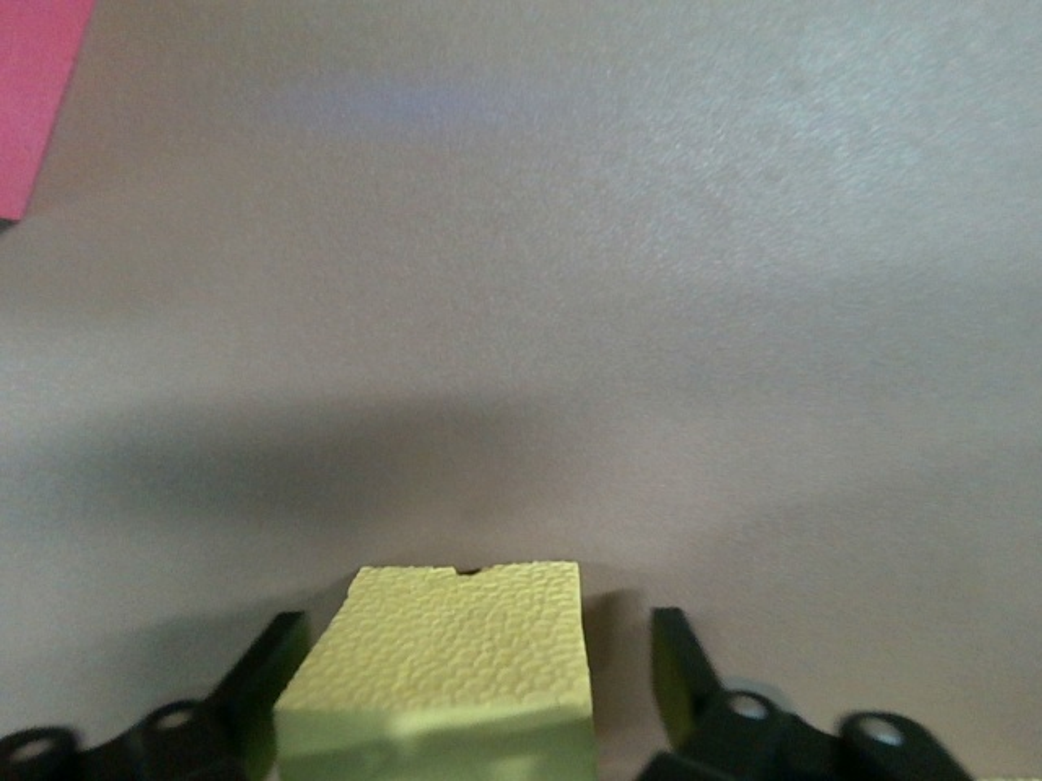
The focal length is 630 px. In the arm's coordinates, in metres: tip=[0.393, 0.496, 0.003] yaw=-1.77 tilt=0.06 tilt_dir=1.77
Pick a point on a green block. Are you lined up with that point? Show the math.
Green block: at (443, 676)
Where the gripper would land: (483, 622)
Gap right in the image ≈ -0.002 m
Gap up in the image ≈ 0.014 m, after correcting for the viewing angle (in raw pixels, the point is below the landing spot)
Image right, in the arm's axes = (cos(yaw), sin(yaw)) = (cos(-1.77), sin(-1.77)) = (-0.198, -0.980)
Image up, in the arm's axes = (-sin(yaw), cos(yaw)) = (0.980, -0.198)
Move = gap right * image right + gap up * image up = -0.002 * (-0.198, -0.980) + 0.014 * (0.980, -0.198) = (0.014, -0.001) m
New position = tip + move = (0.393, 0.496) + (0.014, -0.001) = (0.407, 0.495) m
Distance to move = sqrt(0.014^2 + (-0.001)^2) = 0.014 m
Lined up (within 0.02 m)? 0.014 < 0.02, so yes
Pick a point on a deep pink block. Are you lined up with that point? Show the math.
Deep pink block: at (41, 31)
Where the gripper would land: (483, 622)
Gap right in the image ≈ -0.093 m
Gap up in the image ≈ 0.142 m
Image right, in the arm's axes = (cos(yaw), sin(yaw)) = (cos(-1.77), sin(-1.77)) = (-0.198, -0.980)
Image up, in the arm's axes = (-sin(yaw), cos(yaw)) = (0.980, -0.198)
Move = gap right * image right + gap up * image up = -0.093 * (-0.198, -0.980) + 0.142 * (0.980, -0.198) = (0.158, 0.063) m
New position = tip + move = (0.393, 0.496) + (0.158, 0.063) = (0.551, 0.559) m
Distance to move = sqrt(0.158^2 + 0.063^2) = 0.170 m
Lined up (within 0.02 m)? 0.170 >= 0.02, so no
